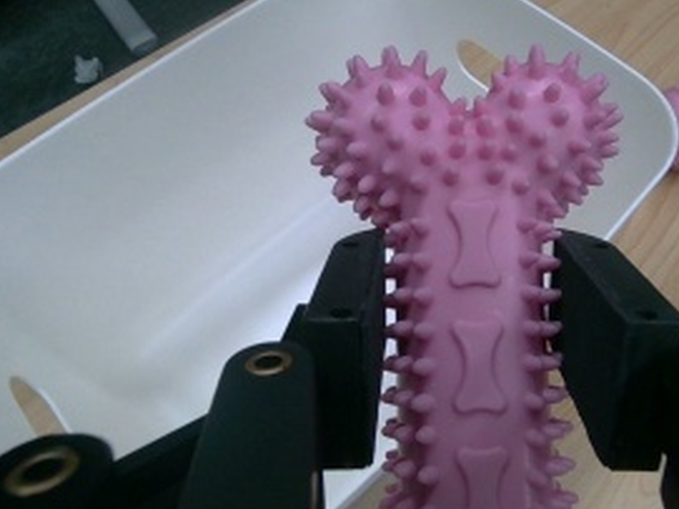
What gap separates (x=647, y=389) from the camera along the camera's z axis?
6.9 cm

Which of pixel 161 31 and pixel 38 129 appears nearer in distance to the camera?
pixel 38 129

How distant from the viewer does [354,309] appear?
0.248 feet

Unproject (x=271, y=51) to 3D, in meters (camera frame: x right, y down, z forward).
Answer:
(-0.032, -0.098, 0.267)

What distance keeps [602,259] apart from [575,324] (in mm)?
12

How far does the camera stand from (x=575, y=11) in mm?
418

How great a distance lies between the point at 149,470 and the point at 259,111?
24.2 centimetres

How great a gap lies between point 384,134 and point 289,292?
0.257 metres

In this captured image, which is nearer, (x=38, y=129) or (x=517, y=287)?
(x=517, y=287)

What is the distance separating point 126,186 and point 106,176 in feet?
0.039

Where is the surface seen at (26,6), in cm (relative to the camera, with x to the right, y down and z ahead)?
(-81.0, -65.1, 153.1)

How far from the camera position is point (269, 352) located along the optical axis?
2.88 inches

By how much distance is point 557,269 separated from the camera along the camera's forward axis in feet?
0.297

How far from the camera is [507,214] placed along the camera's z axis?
0.083 m

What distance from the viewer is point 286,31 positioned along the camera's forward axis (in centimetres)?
26.4

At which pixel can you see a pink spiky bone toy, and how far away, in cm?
(472,257), 8.2 cm

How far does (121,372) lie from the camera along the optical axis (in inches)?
12.40
